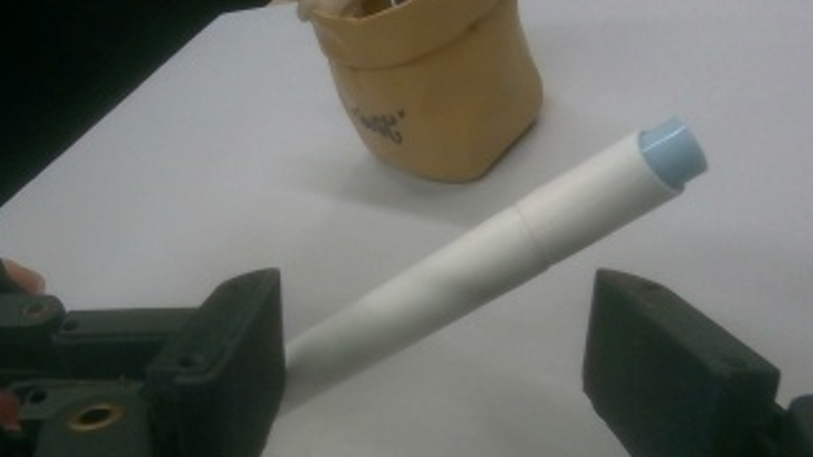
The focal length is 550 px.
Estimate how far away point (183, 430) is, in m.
0.066
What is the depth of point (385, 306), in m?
0.102
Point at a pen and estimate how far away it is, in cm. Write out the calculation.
Location: (486, 276)
Opposite edges: (466, 233), (501, 294)
Apparent span = √((501 - 466)² + (294 - 233)²) = 70 px
Actual span ≈ 1.2 cm
Distance from the camera = focal length · actual span / apparent span = 550 · 1.2 / 70 = 9.4 cm
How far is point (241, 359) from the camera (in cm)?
7.4
